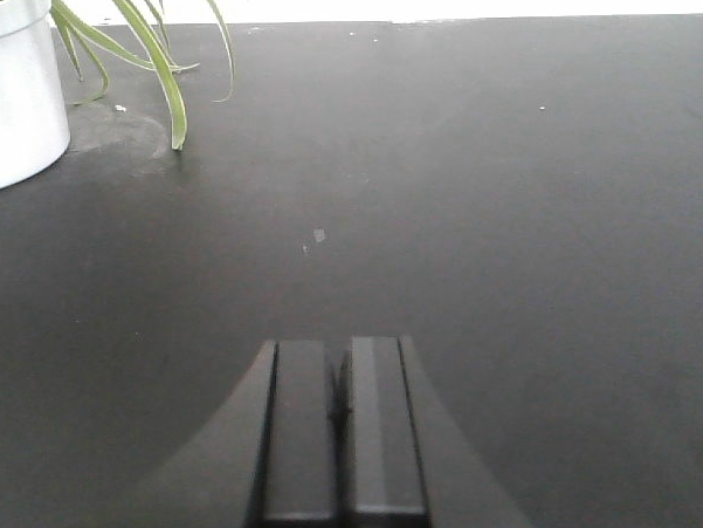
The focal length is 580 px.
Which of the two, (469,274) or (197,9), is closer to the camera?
(469,274)

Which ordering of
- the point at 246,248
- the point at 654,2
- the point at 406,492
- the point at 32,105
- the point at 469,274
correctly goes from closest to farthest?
1. the point at 406,492
2. the point at 469,274
3. the point at 246,248
4. the point at 32,105
5. the point at 654,2

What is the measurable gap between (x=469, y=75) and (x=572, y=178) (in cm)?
21.6

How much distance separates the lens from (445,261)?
0.354 metres

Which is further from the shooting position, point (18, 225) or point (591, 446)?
point (18, 225)

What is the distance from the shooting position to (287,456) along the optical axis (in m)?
0.089

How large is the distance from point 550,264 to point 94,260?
11.09 inches

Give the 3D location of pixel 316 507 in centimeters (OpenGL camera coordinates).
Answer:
(-0.5, -3.3, -8.0)

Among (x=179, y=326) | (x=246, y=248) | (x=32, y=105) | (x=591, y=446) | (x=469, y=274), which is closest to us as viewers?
(x=591, y=446)

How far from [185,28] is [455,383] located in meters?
0.654

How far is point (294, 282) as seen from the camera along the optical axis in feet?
1.123

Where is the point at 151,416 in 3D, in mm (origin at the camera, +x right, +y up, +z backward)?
(-92, -70, -270)

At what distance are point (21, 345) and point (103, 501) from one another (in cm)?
11.3

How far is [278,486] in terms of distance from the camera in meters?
0.084

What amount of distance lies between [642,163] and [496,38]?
31.1 centimetres

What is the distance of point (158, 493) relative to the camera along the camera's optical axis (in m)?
0.073

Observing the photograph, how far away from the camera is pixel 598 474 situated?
244 millimetres

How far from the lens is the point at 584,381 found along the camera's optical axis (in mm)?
281

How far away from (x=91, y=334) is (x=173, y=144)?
0.694 feet

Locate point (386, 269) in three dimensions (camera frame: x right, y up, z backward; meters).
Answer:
(0.022, -0.004, -0.349)

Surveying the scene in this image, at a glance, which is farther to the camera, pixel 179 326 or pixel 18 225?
pixel 18 225

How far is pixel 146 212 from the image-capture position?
15.88 inches

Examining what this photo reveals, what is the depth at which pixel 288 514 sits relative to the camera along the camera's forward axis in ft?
0.260
